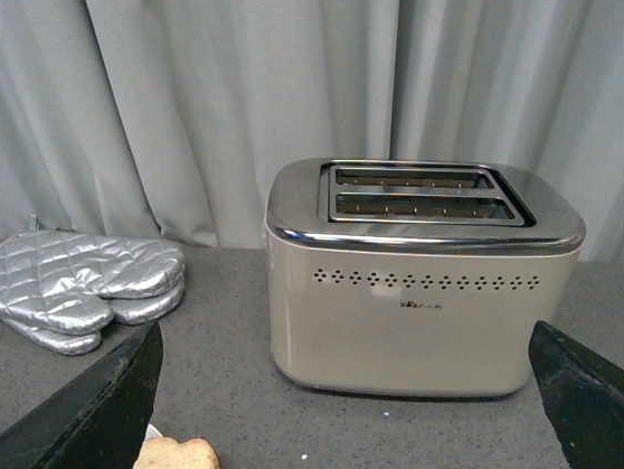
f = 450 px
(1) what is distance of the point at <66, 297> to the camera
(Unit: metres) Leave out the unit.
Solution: 0.481
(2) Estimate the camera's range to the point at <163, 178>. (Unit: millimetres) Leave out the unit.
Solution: 567
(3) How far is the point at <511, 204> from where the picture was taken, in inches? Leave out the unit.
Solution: 14.6
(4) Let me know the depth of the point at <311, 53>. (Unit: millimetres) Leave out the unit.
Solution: 489
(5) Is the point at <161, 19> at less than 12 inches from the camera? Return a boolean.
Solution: false
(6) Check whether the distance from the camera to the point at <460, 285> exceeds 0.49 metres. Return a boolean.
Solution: false
